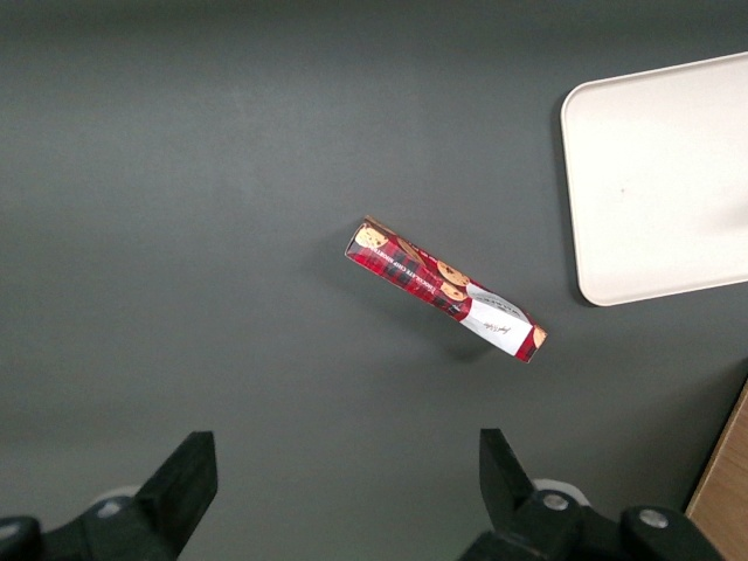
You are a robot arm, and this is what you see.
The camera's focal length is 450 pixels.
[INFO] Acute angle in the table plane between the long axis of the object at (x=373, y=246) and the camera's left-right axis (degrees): 31
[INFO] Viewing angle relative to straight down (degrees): 9
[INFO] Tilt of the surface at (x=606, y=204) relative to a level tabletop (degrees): 0
